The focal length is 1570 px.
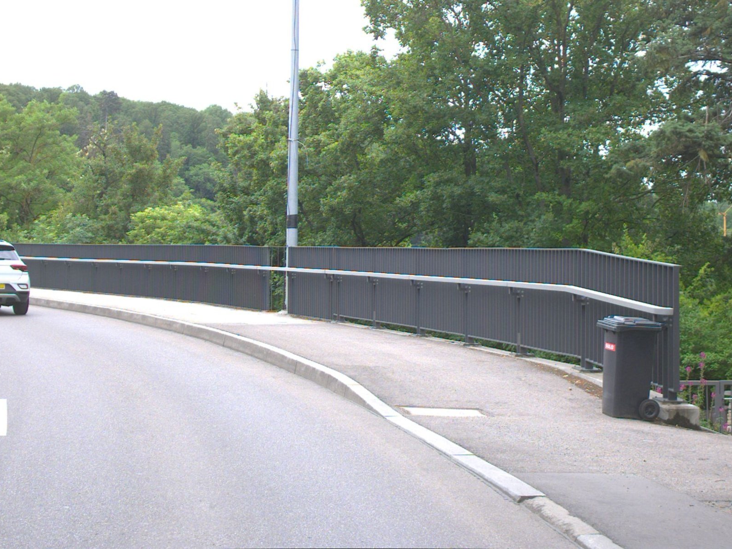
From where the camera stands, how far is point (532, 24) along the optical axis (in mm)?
28386

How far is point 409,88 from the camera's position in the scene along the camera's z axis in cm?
2975

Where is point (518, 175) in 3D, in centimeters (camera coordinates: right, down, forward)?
(341, -219, 3506)

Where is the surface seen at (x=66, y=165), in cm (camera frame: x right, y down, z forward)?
(-1185, -429, 6183)

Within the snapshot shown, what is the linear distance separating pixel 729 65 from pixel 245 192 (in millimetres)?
16261

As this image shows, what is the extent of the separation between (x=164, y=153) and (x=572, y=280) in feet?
107

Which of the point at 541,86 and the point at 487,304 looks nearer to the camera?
the point at 487,304

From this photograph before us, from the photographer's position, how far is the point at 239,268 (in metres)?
33.5

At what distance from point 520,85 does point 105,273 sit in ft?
55.1

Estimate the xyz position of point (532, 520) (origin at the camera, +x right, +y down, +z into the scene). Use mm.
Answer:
(939, 1380, 8875)

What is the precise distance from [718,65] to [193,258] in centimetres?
1473

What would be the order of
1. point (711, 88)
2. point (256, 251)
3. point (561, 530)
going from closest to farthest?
point (561, 530), point (711, 88), point (256, 251)

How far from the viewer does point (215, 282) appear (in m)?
35.1

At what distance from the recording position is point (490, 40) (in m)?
29.0

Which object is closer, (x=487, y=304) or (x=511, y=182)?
(x=487, y=304)

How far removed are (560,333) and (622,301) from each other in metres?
2.34

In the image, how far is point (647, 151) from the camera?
27.1m

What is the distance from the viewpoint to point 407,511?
9.29 m

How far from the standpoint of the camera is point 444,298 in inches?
893

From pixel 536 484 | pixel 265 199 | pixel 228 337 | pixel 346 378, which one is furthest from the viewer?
pixel 265 199

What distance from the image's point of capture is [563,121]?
97.3ft

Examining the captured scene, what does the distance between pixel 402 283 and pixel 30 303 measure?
10772 mm

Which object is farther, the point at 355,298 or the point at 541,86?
the point at 541,86
